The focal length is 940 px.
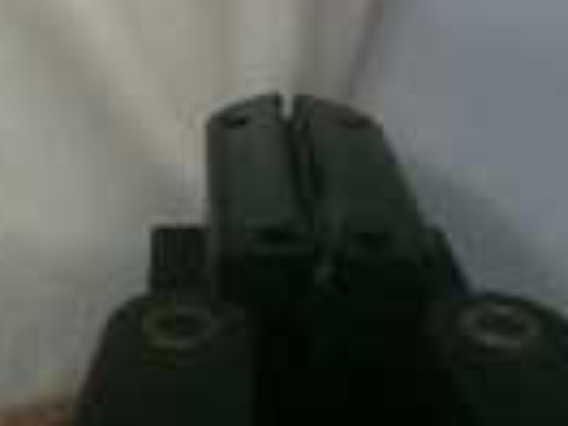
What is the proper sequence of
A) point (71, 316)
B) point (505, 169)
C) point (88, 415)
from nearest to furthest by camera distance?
point (88, 415), point (71, 316), point (505, 169)

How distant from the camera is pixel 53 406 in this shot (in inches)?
3.70

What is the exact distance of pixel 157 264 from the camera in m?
0.087

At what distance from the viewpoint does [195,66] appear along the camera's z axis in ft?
0.349

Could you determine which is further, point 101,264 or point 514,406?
point 101,264

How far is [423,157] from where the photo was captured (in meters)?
0.122

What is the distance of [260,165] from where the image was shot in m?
0.089

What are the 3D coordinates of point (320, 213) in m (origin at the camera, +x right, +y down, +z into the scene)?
(0.003, 0.000, 0.085)

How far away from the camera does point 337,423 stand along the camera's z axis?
8.1 cm

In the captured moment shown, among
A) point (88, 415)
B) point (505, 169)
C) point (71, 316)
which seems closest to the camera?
point (88, 415)

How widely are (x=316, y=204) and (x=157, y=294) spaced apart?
0.059 ft

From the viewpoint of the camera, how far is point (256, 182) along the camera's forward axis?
0.087 m

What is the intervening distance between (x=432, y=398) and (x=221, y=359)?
0.016 metres

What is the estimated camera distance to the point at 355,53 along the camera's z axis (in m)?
0.111

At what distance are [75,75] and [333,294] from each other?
0.148 ft

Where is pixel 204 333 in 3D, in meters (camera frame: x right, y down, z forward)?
(-0.006, 0.009, 0.073)

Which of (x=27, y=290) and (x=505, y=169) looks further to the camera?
(x=505, y=169)

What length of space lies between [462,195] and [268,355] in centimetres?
4.9

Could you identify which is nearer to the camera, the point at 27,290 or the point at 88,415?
the point at 88,415

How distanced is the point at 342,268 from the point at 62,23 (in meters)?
0.051

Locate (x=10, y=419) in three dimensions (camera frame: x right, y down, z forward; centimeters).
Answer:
(-2.7, 2.1, 9.3)

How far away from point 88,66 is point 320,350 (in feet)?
0.152

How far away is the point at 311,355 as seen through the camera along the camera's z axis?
3.16 inches
